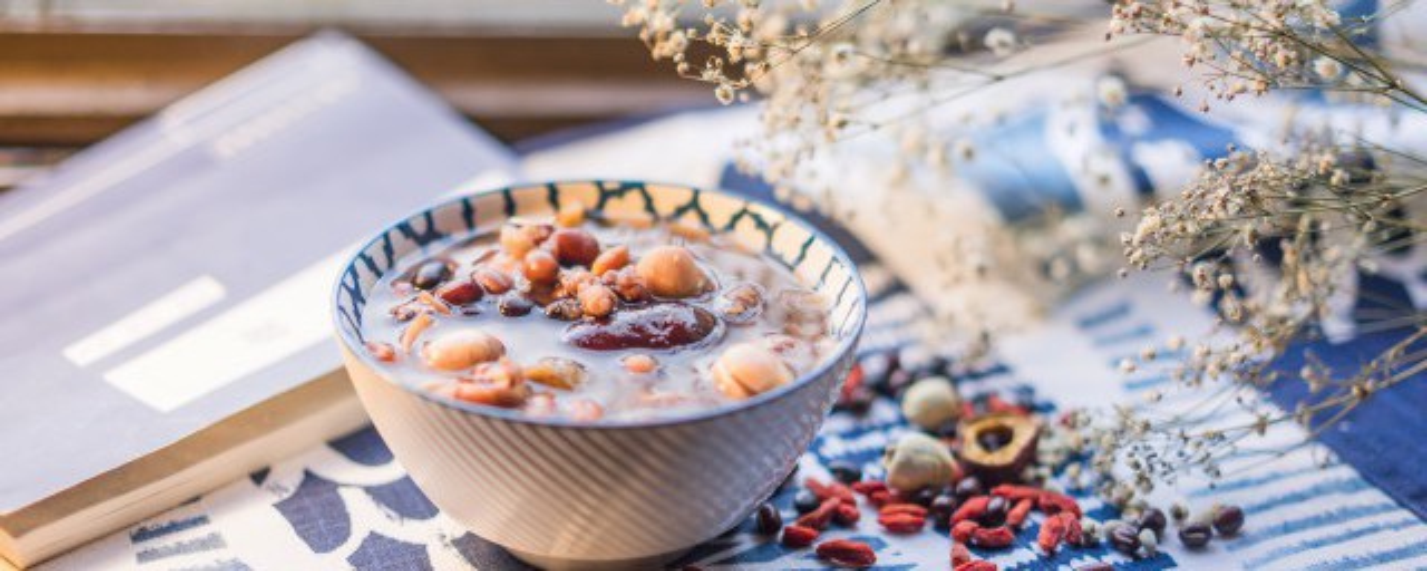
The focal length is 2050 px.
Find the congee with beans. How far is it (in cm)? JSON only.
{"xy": [594, 317], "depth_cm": 44.8}
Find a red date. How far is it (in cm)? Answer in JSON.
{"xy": [645, 328], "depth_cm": 44.2}
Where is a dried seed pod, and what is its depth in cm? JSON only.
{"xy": [1000, 444], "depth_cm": 50.7}
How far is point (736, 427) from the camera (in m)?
0.411
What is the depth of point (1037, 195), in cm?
59.4
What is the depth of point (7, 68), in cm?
65.0
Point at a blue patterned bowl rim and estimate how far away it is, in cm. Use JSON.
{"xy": [614, 424], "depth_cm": 39.9}
